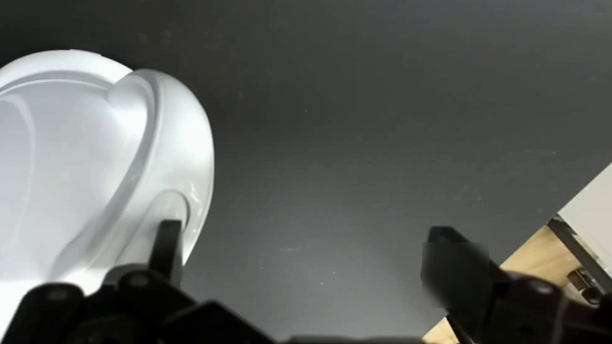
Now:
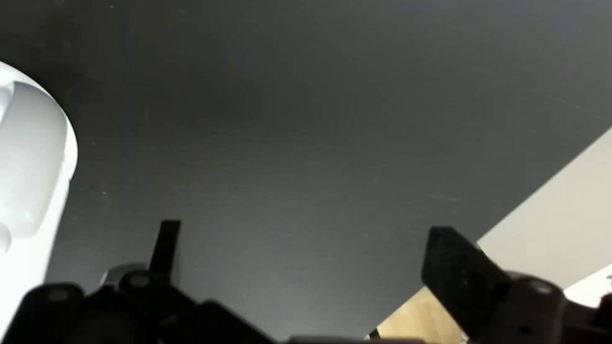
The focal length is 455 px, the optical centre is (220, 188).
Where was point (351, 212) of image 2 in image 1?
[440, 177]
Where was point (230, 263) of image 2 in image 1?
[318, 239]
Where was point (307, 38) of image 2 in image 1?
[401, 0]
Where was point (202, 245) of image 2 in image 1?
[291, 222]
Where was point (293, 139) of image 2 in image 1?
[384, 106]
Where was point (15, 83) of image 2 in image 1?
[124, 76]
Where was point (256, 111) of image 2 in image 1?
[347, 81]
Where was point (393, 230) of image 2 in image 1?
[484, 192]
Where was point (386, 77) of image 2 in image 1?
[480, 31]
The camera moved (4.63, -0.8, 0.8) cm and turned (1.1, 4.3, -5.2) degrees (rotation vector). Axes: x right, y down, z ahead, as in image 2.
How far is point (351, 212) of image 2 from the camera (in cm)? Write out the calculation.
In image 1: (440, 177)
Lens distortion: small
With the camera's turn undone = (440, 177) rotated by (-1.1, -4.3, 5.2) degrees = (399, 204)
Shift in x = 399 − 351 = 48 px
Pixels from centre = 399 − 220 = 179 px
Depth = (focal length × move right − pixels from centre × move ahead) / shift = (455 × 4.63 − 179 × 0.8) / 48 = (2106.65 − 143.2) / 48 = 1963.45 / 48 = 40.9 cm
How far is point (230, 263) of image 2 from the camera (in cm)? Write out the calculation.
In image 1: (318, 239)
Lens distortion: small
With the camera's turn undone = (318, 239) rotated by (-1.1, -4.3, 5.2) degrees = (278, 254)
Shift in x = 278 − 230 = 48 px
Pixels from centre = 278 − 220 = 58 px
Depth = (focal length × move right − pixels from centre × move ahead) / shift = (455 × 4.63 − 58 × 0.8) / 48 = (2106.65 − 46.4) / 48 = 2060.25 / 48 = 42.9 cm
